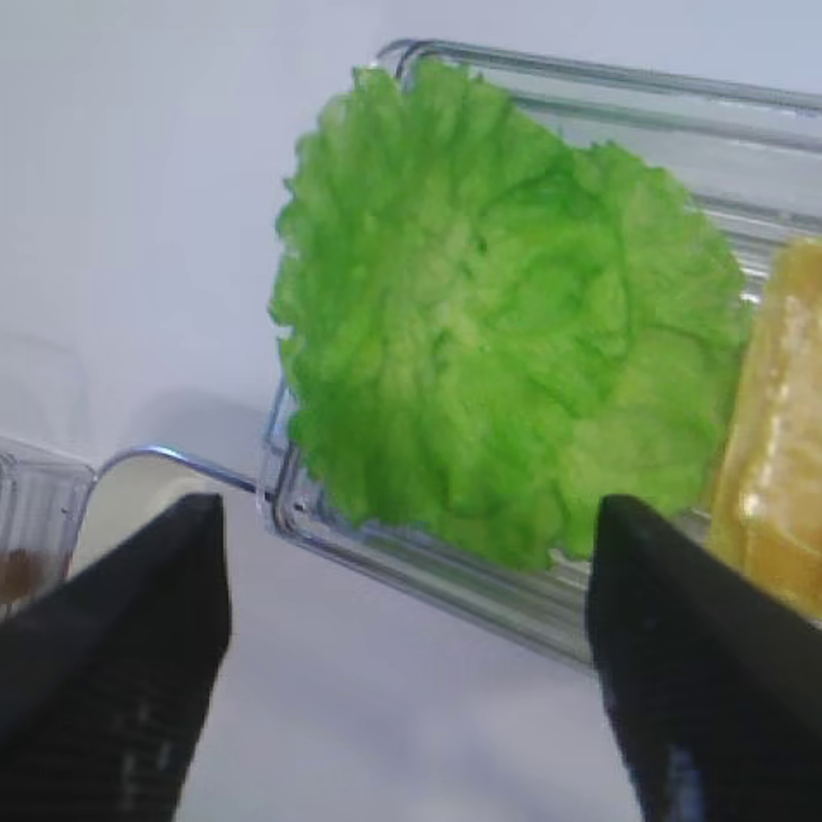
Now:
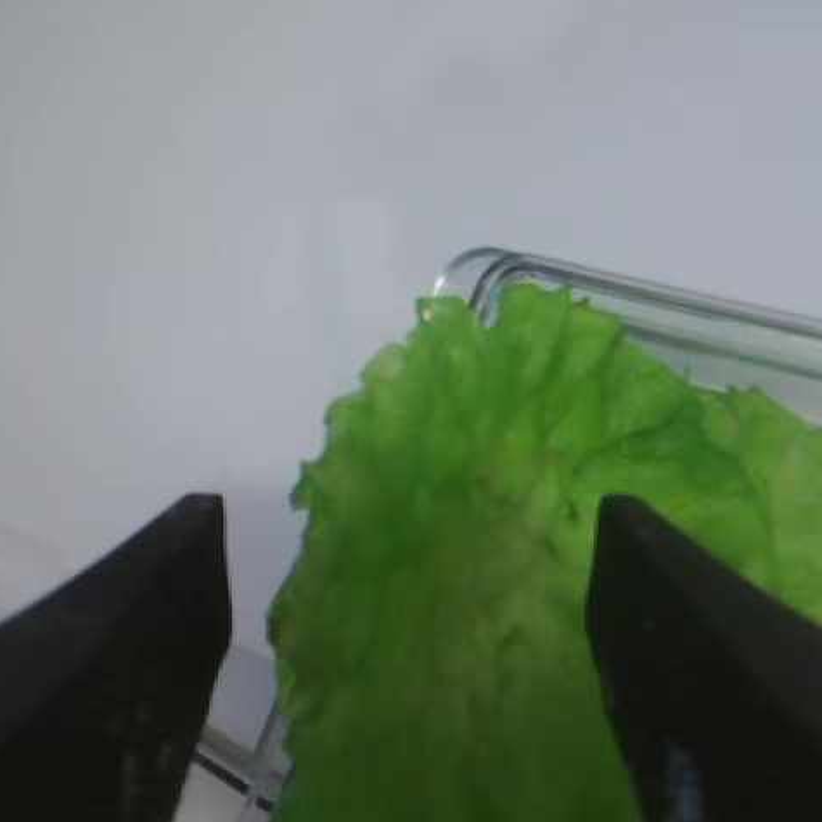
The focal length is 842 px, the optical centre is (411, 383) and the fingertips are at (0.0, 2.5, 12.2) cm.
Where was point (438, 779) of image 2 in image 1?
[396, 427]
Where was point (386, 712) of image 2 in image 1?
[357, 368]
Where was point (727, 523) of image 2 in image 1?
[592, 240]
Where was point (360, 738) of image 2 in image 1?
[341, 380]
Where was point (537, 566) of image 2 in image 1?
[457, 285]
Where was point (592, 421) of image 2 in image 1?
[492, 174]
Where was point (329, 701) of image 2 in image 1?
[318, 347]
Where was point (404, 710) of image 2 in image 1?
[367, 371]
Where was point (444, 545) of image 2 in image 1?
[387, 259]
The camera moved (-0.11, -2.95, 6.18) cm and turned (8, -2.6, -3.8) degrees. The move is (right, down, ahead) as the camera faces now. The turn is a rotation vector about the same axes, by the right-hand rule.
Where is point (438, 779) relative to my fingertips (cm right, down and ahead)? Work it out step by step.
In image 1: (396, 427)
Lens distortion: small
With the camera's turn undone = (396, 427) rotated by (-8, 2.6, 3.8) degrees = (427, 547)
Shift in y = 547 − 779 = -232 px
Pixels from centre = 547 − 383 = 164 px
Depth = (focal length × move down − pixels from centre × move ahead) / shift = (842 × (-2.95) − 164 × 6.18) / (-232) = (-2483.9 − 1013.52) / (-232) = -3497.42 / (-232) = 15.1 cm
Right of the camera = (x − centre x) × depth / focal length = (438 − 411) × 15.1 / 842 = 0.5 cm
Down from the camera = (y − centre y) × depth / focal length = (779 − 383) × 15.1 / 842 = 7.1 cm
Offset = (right, down, depth) − fingertips = (0.5, 7.1, 15.1) − (0.0, 2.5, 12.2) = (0.5, 4.6, 2.9) cm
Between the fingers? no
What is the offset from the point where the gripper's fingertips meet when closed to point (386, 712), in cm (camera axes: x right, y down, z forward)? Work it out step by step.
In image 1: (357, 368)
Lens distortion: small
With the camera's turn undone = (357, 368) rotated by (-8, 2.6, 3.8) degrees = (392, 484)
Shift in y = 484 − 712 = -228 px
Pixels from centre = 484 − 383 = 101 px
Depth = (focal length × move down − pixels from centre × move ahead) / shift = (842 × (-2.95) − 101 × 6.18) / (-228) = (-2483.9 − 624.18) / (-228) = -3108.08 / (-228) = 13.6 cm
Right of the camera = (x − centre x) × depth / focal length = (386 − 411) × 13.6 / 842 = -0.4 cm
Down from the camera = (y − centre y) × depth / focal length = (712 − 383) × 13.6 / 842 = 5.3 cm
Offset = (right, down, depth) − fingertips = (-0.4, 5.3, 13.6) − (0.0, 2.5, 12.2) = (-0.4, 2.8, 1.4) cm
Between the fingers? no
